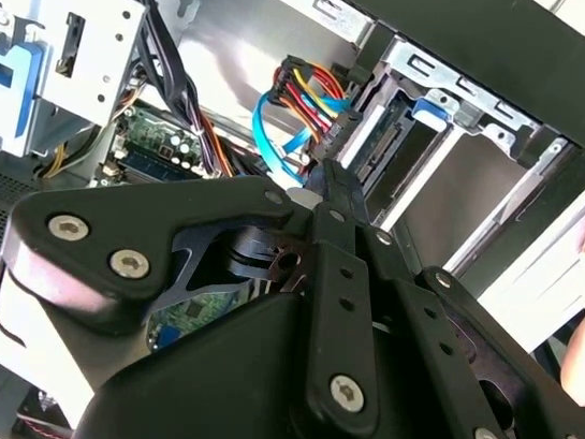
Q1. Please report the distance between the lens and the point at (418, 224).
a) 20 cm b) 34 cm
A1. b)

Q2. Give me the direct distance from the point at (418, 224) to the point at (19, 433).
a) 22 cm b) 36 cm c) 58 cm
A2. b)

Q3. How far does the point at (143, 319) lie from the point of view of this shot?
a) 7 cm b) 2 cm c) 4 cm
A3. a)

